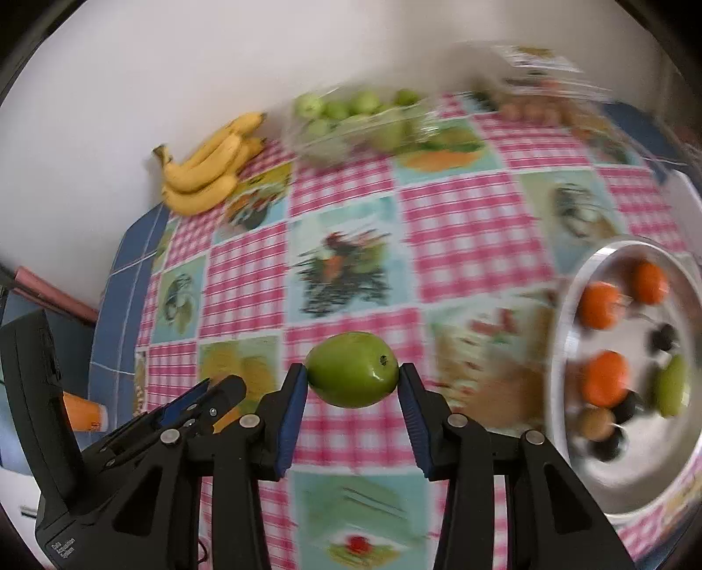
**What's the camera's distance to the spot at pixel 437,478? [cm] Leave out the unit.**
6.4

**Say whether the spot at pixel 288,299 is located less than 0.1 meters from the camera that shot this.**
No.

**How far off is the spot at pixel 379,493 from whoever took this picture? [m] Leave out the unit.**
0.166

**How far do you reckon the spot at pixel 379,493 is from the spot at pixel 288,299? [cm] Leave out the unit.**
19.0

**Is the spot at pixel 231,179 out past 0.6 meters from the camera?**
No.

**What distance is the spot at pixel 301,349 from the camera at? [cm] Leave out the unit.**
23.1

